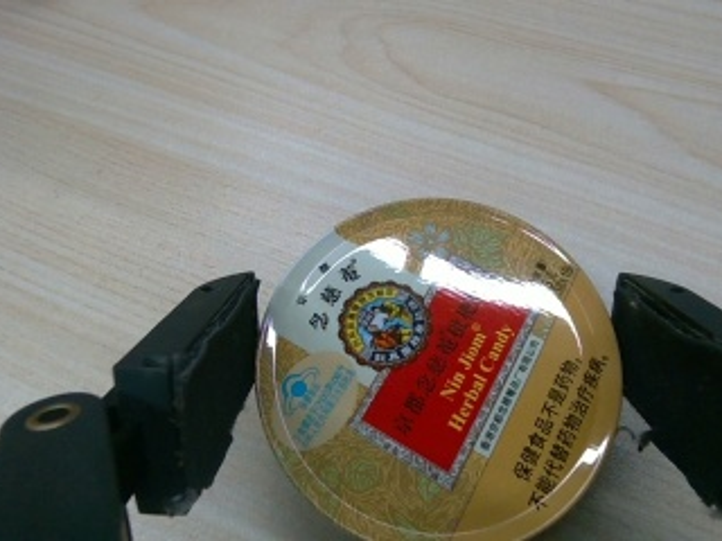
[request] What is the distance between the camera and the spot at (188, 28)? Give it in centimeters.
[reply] around 17.5cm
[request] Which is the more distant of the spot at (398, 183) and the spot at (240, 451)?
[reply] the spot at (398, 183)
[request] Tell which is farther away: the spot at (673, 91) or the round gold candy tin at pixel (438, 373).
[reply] the spot at (673, 91)
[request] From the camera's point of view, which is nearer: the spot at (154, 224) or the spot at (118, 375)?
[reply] the spot at (118, 375)
